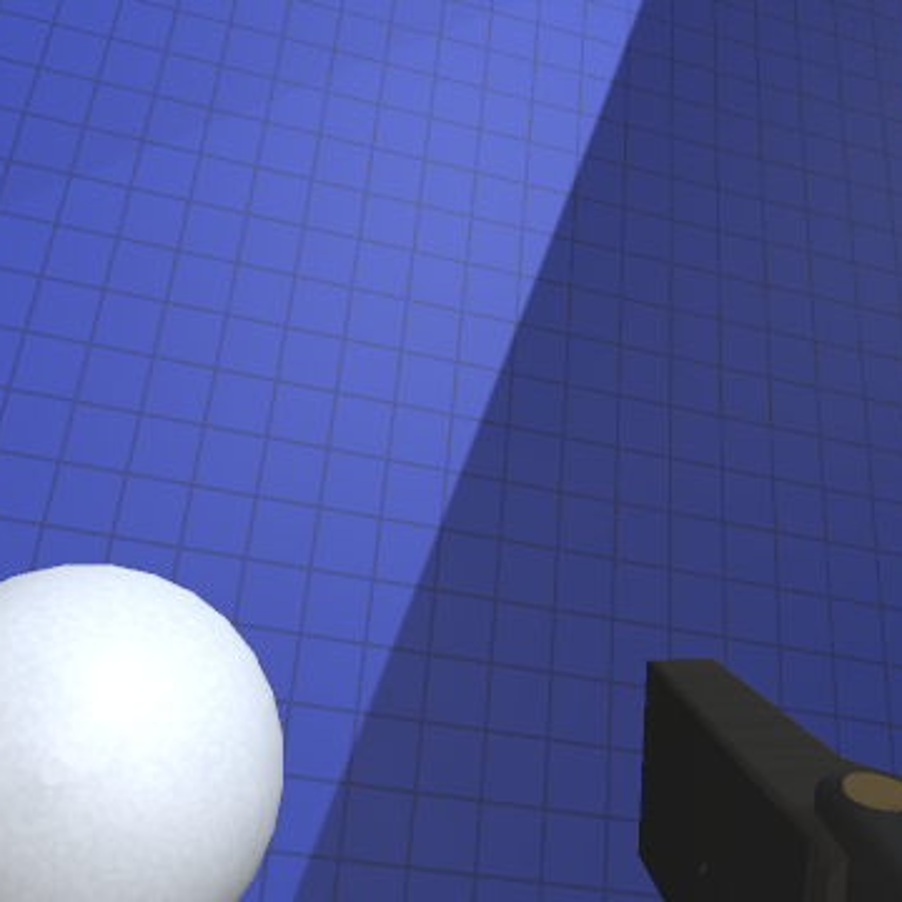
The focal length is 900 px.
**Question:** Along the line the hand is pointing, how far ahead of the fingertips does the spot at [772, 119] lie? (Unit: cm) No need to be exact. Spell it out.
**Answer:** nine centimetres

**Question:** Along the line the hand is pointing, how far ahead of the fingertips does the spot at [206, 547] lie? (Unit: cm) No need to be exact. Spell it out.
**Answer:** three centimetres

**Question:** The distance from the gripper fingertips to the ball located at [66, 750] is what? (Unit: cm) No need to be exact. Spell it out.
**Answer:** three centimetres

